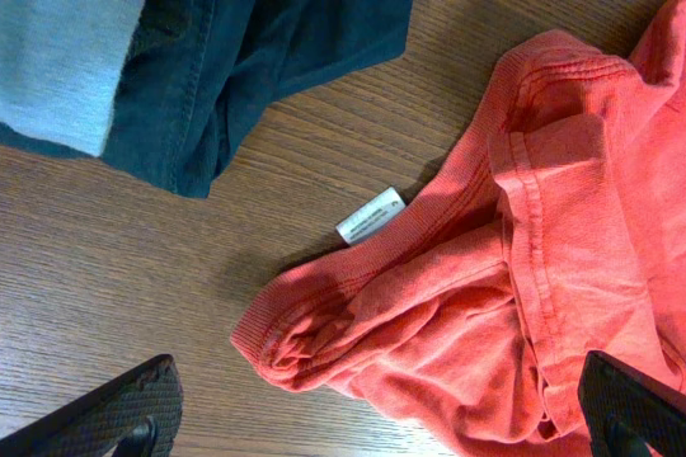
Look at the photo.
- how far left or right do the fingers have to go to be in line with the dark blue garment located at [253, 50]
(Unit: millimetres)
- Left by 46 millimetres
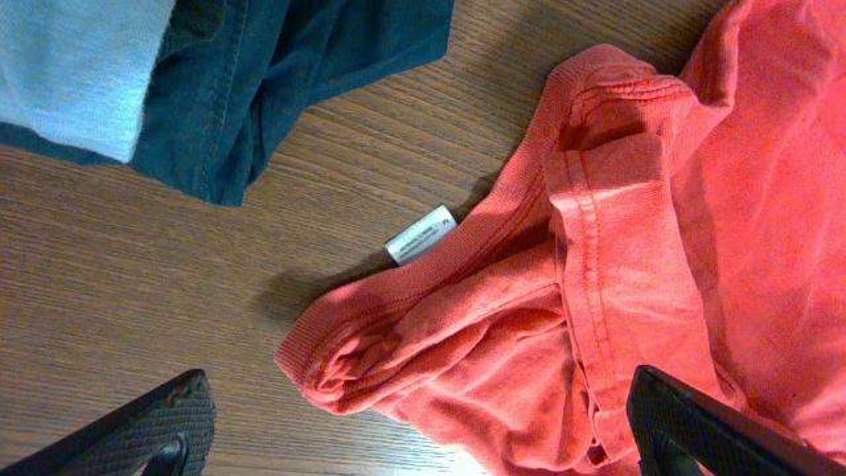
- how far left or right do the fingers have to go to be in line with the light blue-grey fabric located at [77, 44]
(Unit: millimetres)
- Left by 79 millimetres
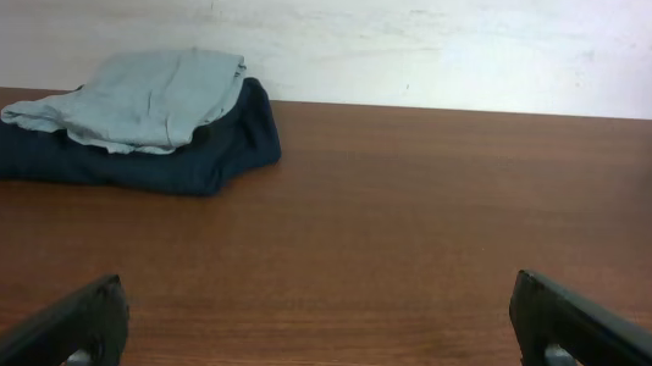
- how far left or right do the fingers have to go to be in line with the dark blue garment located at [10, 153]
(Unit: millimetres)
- Left by 314 millimetres
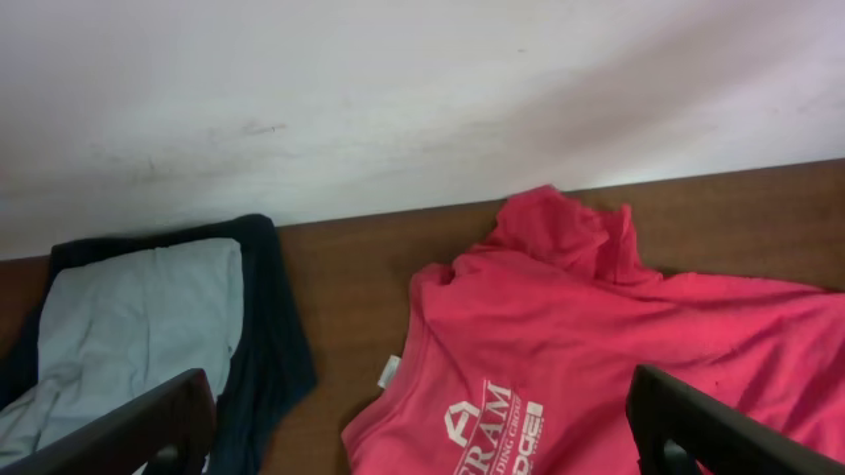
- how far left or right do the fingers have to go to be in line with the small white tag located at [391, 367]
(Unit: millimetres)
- Left by 33 millimetres
